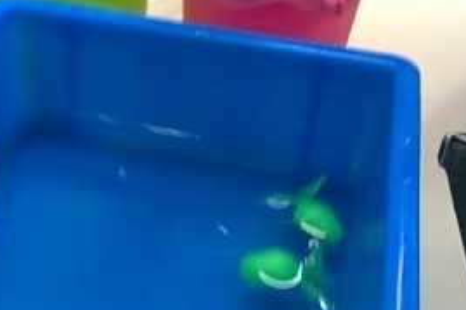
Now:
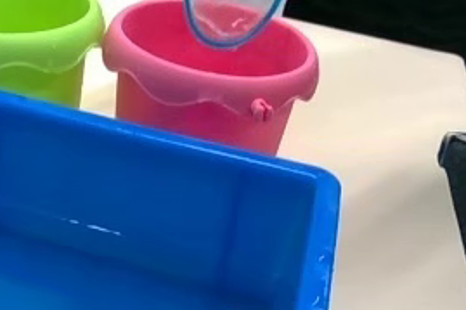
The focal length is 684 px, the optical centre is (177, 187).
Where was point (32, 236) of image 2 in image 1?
[117, 144]
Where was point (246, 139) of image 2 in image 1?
[320, 31]
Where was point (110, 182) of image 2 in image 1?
[189, 85]
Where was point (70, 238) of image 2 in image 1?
[154, 142]
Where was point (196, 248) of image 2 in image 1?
[277, 143]
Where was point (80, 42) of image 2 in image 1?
out of view
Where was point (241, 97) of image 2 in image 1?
out of view
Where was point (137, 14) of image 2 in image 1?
out of view
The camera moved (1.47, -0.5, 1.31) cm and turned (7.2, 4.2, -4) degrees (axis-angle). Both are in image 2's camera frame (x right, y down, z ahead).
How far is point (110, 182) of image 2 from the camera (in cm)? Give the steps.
Match in image 1: (189, 85)
Lens distortion: small
Corrected for the turn = (189, 85) rotated by (-7.2, -4.2, 4) degrees = (143, 171)
Disparity in x = 143 - 110 = 33 px
Pixels from centre = 143 - 177 = -34 px
Depth = (focal length * move right - pixels from centre * move ahead) / disparity = (684 * 1.47 - (-34) * 1.31) / 33 = (1005.48 - (-44.54)) / 33 = 1050.02 / 33 = 31.8 cm
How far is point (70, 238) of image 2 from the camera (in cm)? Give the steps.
Match in image 1: (154, 142)
Lens distortion: small
Corrected for the turn = (154, 142) rotated by (-7.2, -4.2, 4) degrees = (104, 225)
Disparity in x = 104 - 70 = 34 px
Pixels from centre = 104 - 177 = -73 px
Depth = (focal length * move right - pixels from centre * move ahead) / disparity = (684 * 1.47 - (-73) * 1.31) / 34 = (1005.48 - (-95.63)) / 34 = 1101.11 / 34 = 32.4 cm
